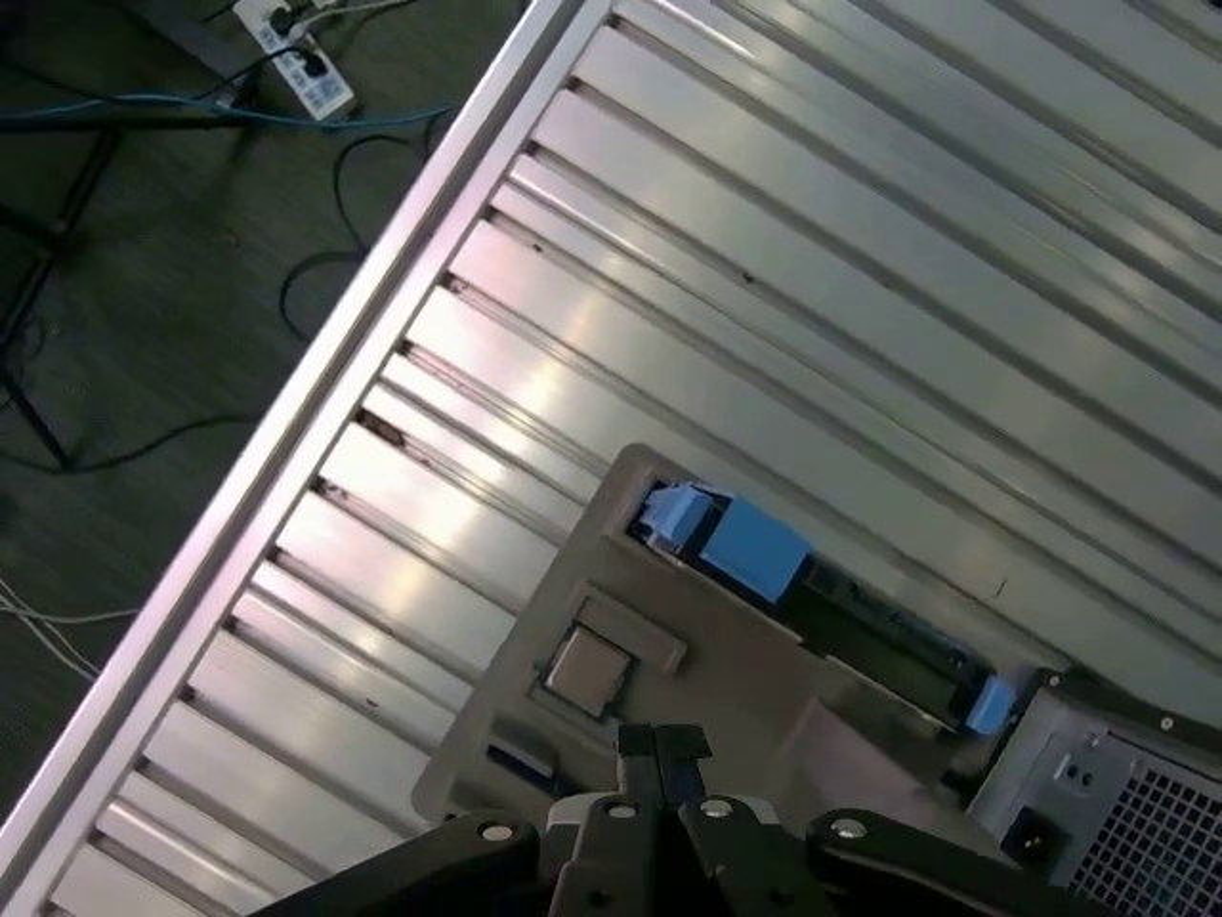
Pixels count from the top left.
is the chip too wide for a gripper opening of 7 cm?
Answer: no
Say whether the power strip appears up or down from the chip in the image.
Answer: up
Which is it in the photo: is the power strip to the left or to the right of the tray at pixel (764, 669)?
Answer: left
The power strip is the destination. Which way should the case at pixel (1108, 784) be pushed: left or right?
Answer: left
